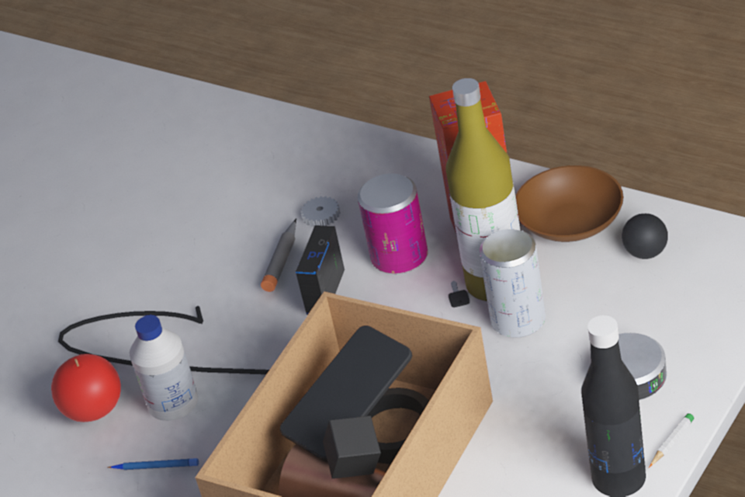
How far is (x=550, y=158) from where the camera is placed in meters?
3.787

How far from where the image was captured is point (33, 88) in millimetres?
2813

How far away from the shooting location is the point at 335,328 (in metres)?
2.215

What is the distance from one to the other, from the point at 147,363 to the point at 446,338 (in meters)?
0.350

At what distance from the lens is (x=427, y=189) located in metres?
2.489

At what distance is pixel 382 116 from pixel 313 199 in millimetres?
1506

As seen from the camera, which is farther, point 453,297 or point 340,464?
point 453,297

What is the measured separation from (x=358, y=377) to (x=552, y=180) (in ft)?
1.568

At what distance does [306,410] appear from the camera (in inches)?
81.97

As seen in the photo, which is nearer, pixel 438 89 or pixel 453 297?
pixel 453 297

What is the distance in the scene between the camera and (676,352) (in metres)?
2.195

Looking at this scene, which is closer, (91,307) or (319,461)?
(319,461)

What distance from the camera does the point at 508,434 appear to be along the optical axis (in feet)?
7.021

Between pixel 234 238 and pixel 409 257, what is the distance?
0.852ft

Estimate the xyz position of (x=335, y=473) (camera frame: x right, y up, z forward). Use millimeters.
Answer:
(-39, -239, 2010)

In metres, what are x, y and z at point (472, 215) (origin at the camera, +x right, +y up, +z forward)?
(0.118, 0.039, 2.219)

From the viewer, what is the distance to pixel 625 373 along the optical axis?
1.950 metres
